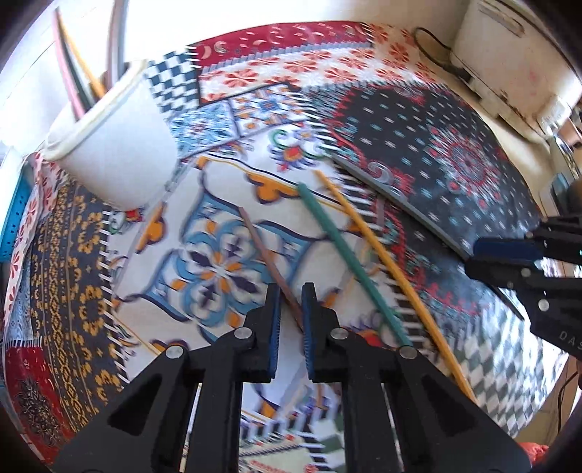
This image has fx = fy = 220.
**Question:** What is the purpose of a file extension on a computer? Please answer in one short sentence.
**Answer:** A file extension indicates the type of a file.

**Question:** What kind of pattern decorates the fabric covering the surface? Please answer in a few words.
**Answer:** A colourful floral patchwork pattern

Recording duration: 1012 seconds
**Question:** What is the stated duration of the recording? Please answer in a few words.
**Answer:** 1012 seconds

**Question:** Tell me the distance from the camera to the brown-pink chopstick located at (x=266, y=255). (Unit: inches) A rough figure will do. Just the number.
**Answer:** 5

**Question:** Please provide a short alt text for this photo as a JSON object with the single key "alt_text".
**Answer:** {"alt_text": "Black gripper fingers above thin coloured sticks lying on a patterned patchwork cloth, with a white container nearby."}

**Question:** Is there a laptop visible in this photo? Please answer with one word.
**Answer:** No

